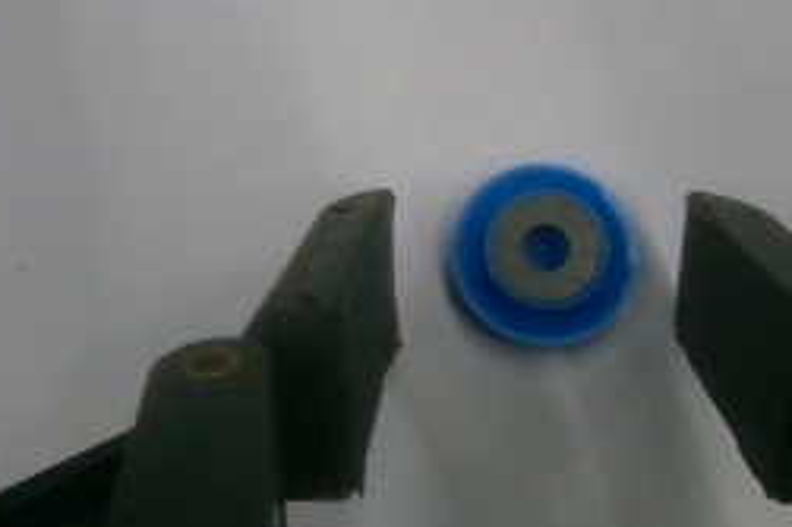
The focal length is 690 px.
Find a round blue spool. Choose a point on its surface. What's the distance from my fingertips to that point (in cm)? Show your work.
Where the fingertips would meet: pixel (529, 235), depth ~ 11.2 cm
Round blue spool: pixel (544, 323), depth ~ 10.9 cm
Forward = object depth - fingertip depth = 10.9 - 11.2 = -0.3 cm
Right of the fingertips ~ 0.2 cm
Down from the fingertips ~ 1.4 cm
Straight-line distance = sqrt(forward**2 + right**2 + down**2) = sqrt((-0.3)**2 + 0.2**2 + 1.4**2) = 1.4 cm
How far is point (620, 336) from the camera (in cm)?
11.3
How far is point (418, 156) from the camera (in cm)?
12.1
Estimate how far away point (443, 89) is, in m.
0.125
